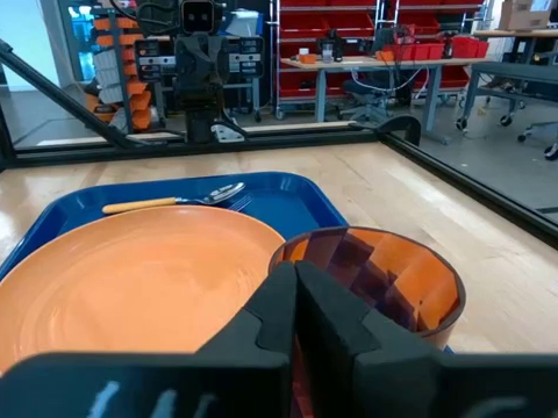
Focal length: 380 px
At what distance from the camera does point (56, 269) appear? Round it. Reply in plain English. About 34 cm from the camera.
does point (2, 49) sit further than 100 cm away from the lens Nope.
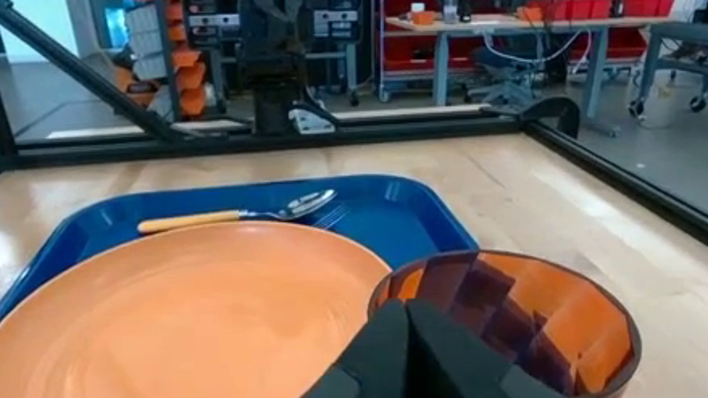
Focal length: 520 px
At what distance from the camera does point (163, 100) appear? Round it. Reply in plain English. About 354 cm from the camera.
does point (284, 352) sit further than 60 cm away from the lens Nope.
